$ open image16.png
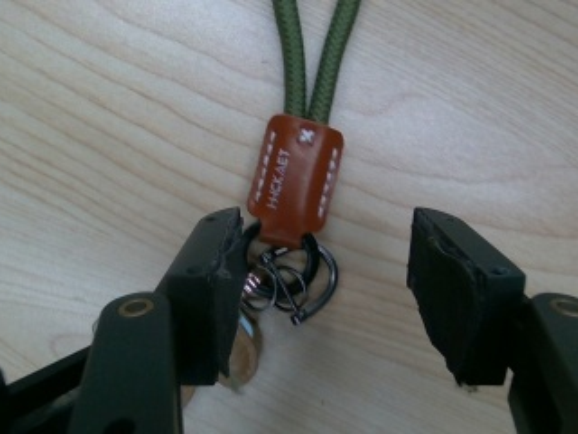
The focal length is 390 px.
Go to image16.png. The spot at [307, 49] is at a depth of 0.125 m.
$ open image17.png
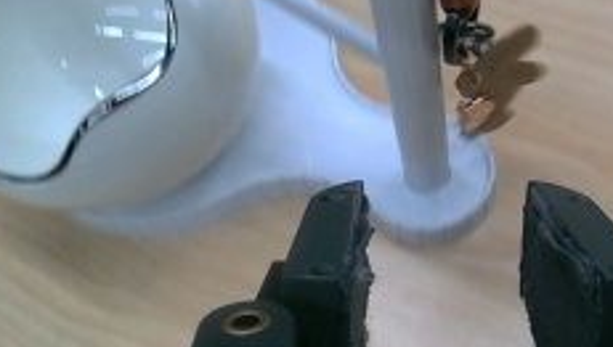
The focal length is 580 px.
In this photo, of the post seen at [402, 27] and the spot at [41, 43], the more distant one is the spot at [41, 43].
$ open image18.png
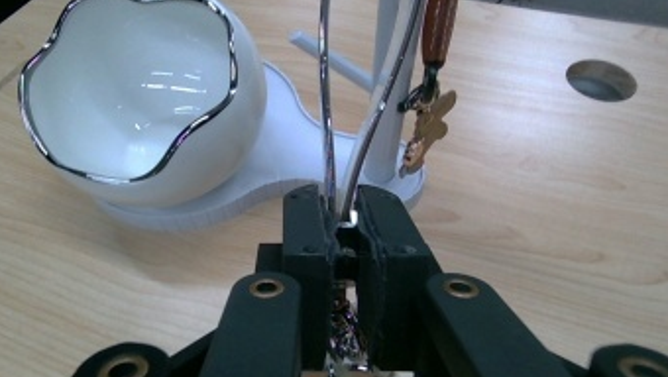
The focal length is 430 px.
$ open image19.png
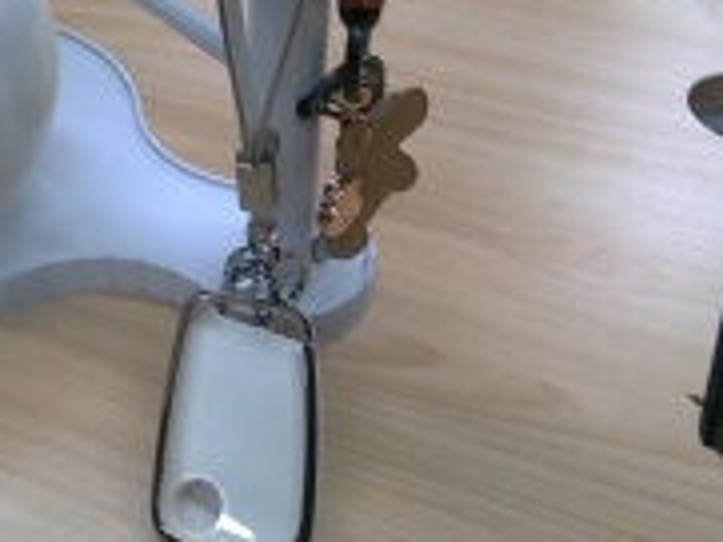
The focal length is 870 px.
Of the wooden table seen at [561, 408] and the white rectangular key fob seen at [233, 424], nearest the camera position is the white rectangular key fob.
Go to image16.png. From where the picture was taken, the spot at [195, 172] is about 0.131 m away.
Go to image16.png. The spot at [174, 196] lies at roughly 0.132 m from the camera.
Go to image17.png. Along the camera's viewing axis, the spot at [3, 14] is 0.279 m out.
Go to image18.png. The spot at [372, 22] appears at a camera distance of 0.394 m.
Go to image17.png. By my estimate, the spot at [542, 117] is 0.257 m from the camera.
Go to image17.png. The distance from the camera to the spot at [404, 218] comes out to 0.234 m.
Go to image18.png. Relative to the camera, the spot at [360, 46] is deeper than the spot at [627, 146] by 0.067 m.
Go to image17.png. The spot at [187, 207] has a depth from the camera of 0.264 m.
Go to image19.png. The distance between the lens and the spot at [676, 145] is 0.343 m.
